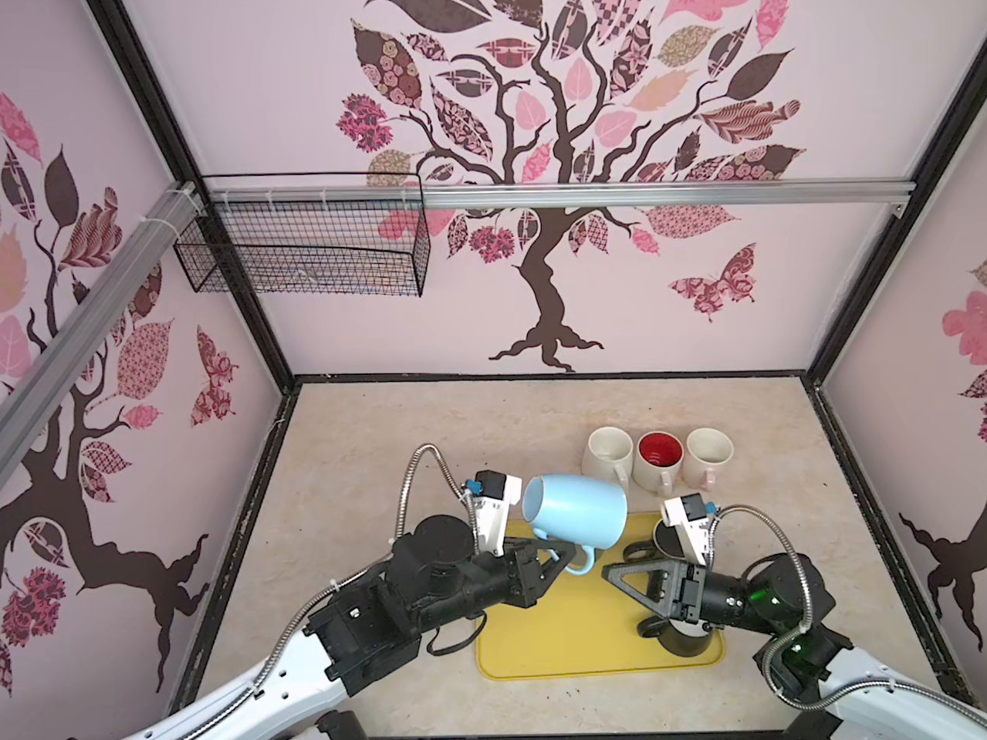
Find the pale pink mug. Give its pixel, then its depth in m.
(709, 451), 1.015 m
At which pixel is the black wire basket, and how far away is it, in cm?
(264, 228), 96.1 cm
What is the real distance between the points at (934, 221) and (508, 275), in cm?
74.3
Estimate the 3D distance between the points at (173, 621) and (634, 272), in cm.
100.8
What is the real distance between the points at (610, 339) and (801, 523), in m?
0.53
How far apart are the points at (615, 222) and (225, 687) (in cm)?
91.4
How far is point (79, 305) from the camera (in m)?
0.70
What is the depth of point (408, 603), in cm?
50.8
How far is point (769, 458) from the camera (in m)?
1.11
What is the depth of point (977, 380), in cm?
84.2
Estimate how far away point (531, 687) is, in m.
0.83
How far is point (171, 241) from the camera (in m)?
0.83
